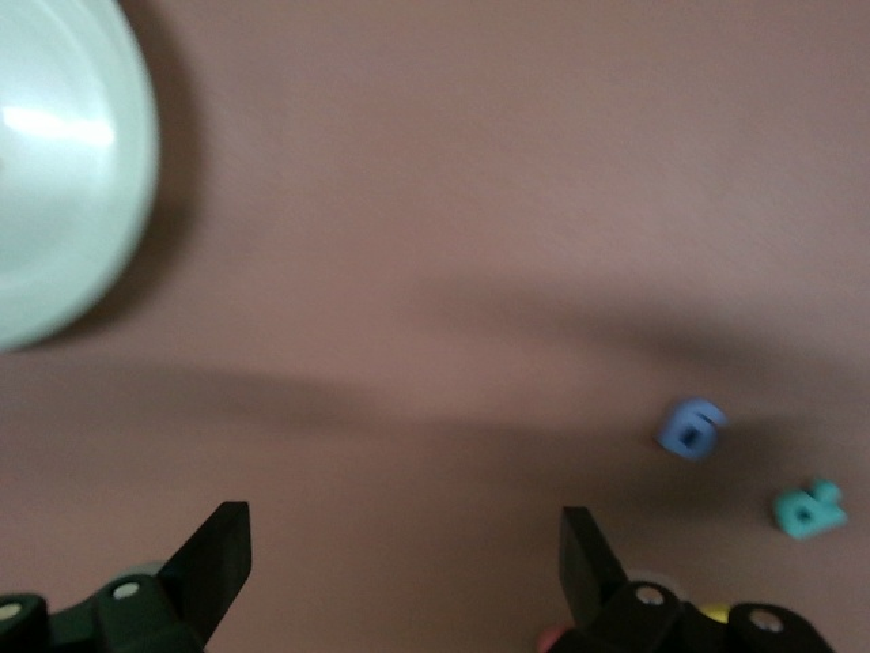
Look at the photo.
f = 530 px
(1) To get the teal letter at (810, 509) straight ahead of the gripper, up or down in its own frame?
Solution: Move down.
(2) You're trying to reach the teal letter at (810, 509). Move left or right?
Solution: Confirmed: right.
